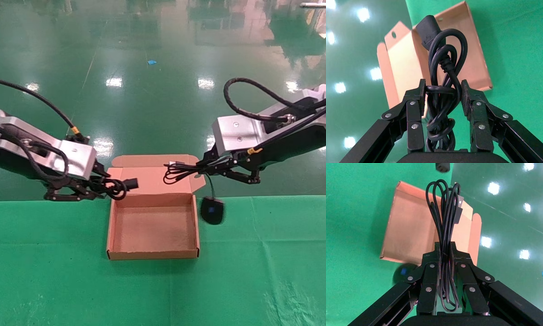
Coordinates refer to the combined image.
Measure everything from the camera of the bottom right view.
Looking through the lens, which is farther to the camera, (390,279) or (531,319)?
(390,279)

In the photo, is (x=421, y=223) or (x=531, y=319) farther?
(x=421, y=223)

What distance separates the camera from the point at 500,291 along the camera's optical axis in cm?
8.8

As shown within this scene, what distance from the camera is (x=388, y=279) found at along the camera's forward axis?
411 millimetres

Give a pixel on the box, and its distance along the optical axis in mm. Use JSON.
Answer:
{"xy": [410, 231], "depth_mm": 453}

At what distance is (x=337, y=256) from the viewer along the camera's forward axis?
0.361 metres

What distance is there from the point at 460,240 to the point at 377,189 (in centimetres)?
28.0

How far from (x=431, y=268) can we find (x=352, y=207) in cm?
36.2

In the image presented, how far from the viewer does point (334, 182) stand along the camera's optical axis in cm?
37.0

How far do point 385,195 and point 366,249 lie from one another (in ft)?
0.528

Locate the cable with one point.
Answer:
[446,207]

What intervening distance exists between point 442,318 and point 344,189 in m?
0.426

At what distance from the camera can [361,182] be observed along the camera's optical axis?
0.399 meters

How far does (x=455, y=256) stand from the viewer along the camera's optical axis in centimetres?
12.9

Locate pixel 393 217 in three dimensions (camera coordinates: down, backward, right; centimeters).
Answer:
(-7.7, -43.0, -12.0)

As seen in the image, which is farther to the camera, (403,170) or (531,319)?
(403,170)

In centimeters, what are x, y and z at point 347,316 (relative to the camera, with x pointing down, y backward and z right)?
(17.5, -35.9, -21.4)

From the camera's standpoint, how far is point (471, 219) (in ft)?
1.564

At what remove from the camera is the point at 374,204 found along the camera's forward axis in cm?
41.1
